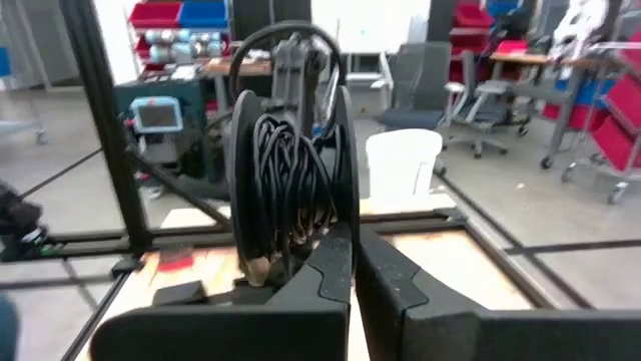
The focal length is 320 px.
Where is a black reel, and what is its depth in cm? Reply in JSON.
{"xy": [292, 170], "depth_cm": 11.3}
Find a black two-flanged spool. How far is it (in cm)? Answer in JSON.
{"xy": [247, 108], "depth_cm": 11.4}
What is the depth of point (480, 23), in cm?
395.8
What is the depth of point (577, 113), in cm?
282.7
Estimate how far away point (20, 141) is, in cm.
376.5
